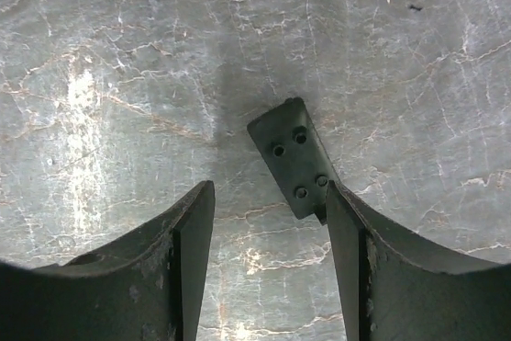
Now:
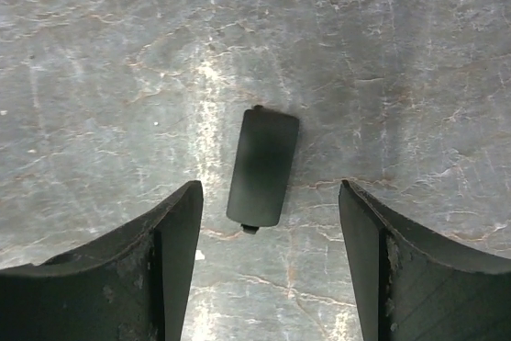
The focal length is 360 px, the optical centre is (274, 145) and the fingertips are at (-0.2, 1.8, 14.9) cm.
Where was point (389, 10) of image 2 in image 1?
[310, 36]
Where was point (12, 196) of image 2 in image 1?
out of view
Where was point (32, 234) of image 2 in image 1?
out of view
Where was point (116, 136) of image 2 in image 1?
out of view
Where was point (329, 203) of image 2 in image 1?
[260, 232]
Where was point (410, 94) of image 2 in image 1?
[333, 117]
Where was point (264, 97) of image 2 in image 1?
[185, 126]
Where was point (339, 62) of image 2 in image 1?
[264, 87]
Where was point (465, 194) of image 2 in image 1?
[384, 207]
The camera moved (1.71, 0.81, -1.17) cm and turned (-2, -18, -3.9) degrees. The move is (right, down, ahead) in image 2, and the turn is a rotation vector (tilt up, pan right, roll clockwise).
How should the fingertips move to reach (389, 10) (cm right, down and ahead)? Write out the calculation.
In image 1: (310, 36)
Lens distortion: small
With the camera's turn undone = (310, 36) rotated by (2, 18, 3.9) degrees = (442, 19)
Shift in x = 442 − 389 = 53 px
Pixels from centre = 442 − 274 = 168 px
Depth = (focal length × move right − pixels from centre × move ahead) / shift = (360 × 1.71 − 168 × (-1.17)) / 53 = (615.6 − (-196.56)) / 53 = 812.16 / 53 = 15.3 cm
Right of the camera = (x − centre x) × depth / focal length = (389 − 274) × 15.3 / 360 = 4.9 cm
Down from the camera = (y − centre y) × depth / focal length = (10 − 145) × 15.3 / 360 = -5.7 cm
Offset = (right, down, depth) − fingertips = (4.9, -5.7, 15.3) − (-0.2, 1.8, 14.9) = (5.1, -7.5, 0.4) cm
Between the fingers? no
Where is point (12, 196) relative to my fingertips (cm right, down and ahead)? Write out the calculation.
In image 1: out of view, so can't triangulate
Depth by eye ≈ 21.5 cm
Right of the camera ≈ -15.9 cm
Down from the camera ≈ 3.1 cm
Offset = (right, down, depth) − fingertips = (-15.9, 3.1, 21.5) − (-0.2, 1.8, 14.9) = (-15.7, 1.3, 6.6) cm
Between the fingers? no
